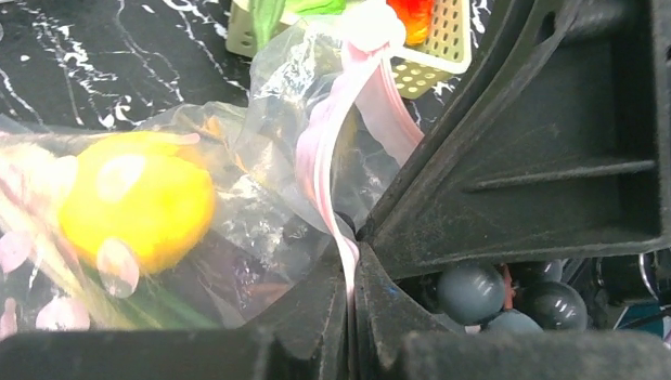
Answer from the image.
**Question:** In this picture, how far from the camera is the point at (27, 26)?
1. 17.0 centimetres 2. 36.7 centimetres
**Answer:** 2

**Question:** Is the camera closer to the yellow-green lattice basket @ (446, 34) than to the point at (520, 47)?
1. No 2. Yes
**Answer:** 1

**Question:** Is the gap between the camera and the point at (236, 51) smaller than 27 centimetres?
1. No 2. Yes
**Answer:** 1

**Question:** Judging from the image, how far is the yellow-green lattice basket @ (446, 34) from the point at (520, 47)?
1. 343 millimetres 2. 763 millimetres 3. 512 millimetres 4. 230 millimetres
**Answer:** 1

